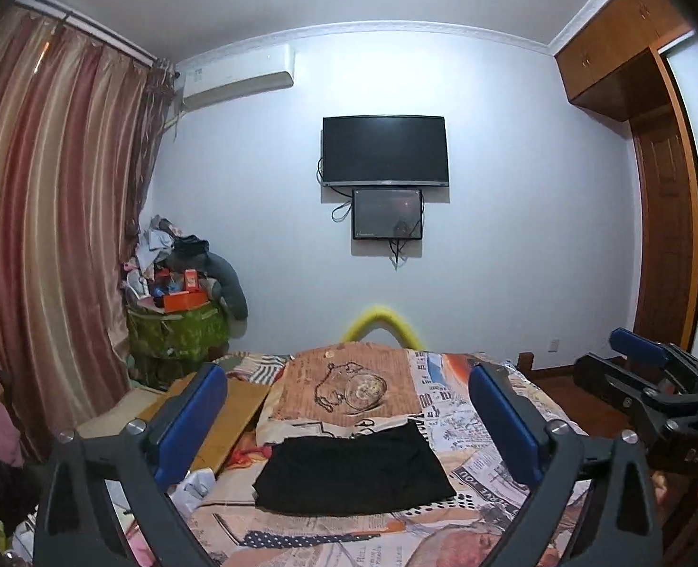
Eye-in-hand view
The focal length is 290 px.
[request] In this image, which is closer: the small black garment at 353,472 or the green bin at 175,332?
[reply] The small black garment sits closer.
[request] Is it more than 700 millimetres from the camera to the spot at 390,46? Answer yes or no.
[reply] yes
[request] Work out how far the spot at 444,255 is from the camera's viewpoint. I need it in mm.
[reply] Roughly 1635 millimetres from the viewpoint.
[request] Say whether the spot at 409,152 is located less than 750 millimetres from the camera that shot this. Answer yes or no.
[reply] no
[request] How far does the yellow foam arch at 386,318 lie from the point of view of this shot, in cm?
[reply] Looks like 171.1 centimetres.
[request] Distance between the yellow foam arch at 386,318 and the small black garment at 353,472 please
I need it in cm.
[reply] Around 131.0 centimetres, point to point.
